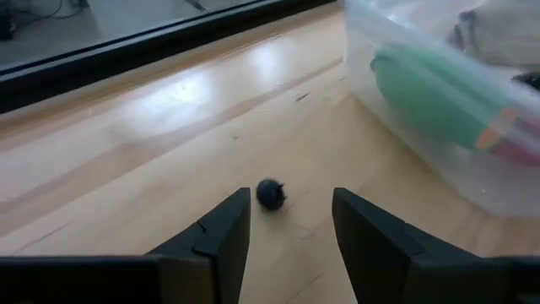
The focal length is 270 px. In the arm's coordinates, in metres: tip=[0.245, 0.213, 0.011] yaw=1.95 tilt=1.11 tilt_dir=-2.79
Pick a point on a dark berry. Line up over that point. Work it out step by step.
Dark berry: at (270, 193)
Spot straight below the gripper: (290, 237)
Error right in the image ≈ -0.010 m
Error up in the image ≈ 0.019 m
Image right, in the arm's axes = (cos(yaw), sin(yaw)) = (cos(1.95), sin(1.95)) = (-0.370, 0.929)
Image up, in the arm's axes = (-sin(yaw), cos(yaw)) = (-0.929, -0.370)
Move = error right × image right + error up × image up = -0.010 × (-0.370, 0.929) + 0.019 × (-0.929, -0.370) = (-0.014, -0.016) m
New position = tip + move = (0.245, 0.213) + (-0.014, -0.016) = (0.231, 0.197) m
Length of the move = √((-0.014)² + (-0.016)²) = 0.021 m
Lined up already (within 0.02 m)? 0.021 ≥ 0.02, so no
